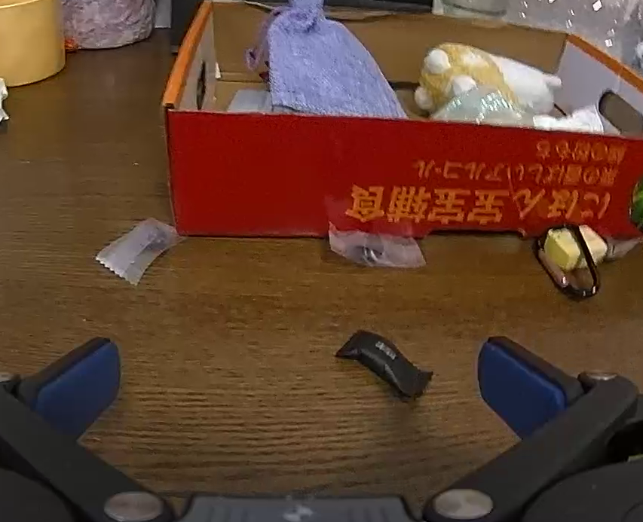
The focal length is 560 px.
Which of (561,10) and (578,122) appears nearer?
(578,122)

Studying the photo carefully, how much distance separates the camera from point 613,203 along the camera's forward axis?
0.971 ft

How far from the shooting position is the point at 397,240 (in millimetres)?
289

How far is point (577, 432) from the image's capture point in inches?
3.05

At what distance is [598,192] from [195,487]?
0.25 metres

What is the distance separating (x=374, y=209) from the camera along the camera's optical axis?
0.28 m

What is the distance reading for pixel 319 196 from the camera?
0.27 meters

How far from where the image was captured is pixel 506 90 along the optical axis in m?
0.38

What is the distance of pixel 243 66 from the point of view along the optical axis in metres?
0.45

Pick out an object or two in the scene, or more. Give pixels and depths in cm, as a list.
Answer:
- red box (439, 182): 27.4 cm
- small black packet (384, 363): 22.2 cm

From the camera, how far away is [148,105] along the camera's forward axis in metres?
0.41

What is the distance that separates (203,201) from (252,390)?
0.10m

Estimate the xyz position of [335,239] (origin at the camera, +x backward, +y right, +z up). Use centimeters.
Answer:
(-27.6, 0.7, 1.0)

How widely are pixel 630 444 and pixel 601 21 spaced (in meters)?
0.66

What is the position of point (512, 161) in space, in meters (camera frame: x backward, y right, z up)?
(-0.270, 0.097, 0.049)

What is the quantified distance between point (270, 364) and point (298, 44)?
0.591 feet

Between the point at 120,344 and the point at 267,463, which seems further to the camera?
the point at 120,344

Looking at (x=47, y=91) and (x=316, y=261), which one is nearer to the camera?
(x=316, y=261)
